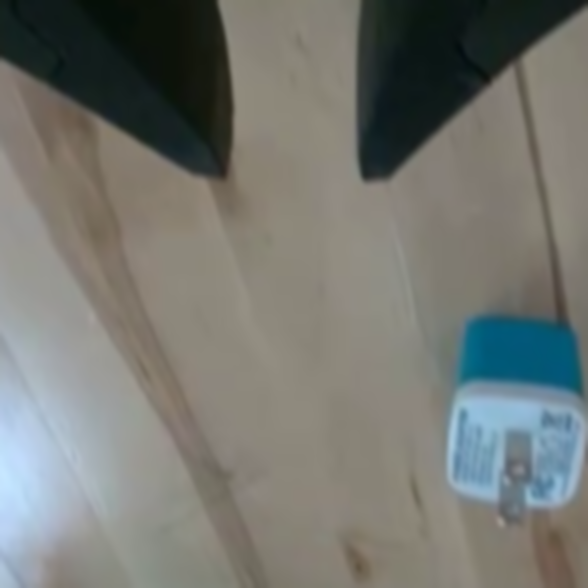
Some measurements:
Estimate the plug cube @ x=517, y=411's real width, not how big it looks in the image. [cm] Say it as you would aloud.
Three centimetres
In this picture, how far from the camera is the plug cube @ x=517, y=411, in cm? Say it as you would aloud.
Eighteen centimetres
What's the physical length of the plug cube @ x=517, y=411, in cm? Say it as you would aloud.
Five centimetres
